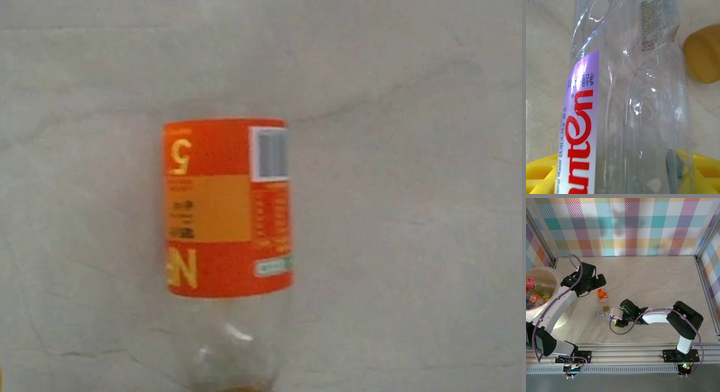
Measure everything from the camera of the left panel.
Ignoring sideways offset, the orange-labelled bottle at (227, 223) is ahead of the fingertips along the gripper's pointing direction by 5.4 inches.
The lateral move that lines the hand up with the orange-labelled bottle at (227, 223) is 1.0 inches to the left.
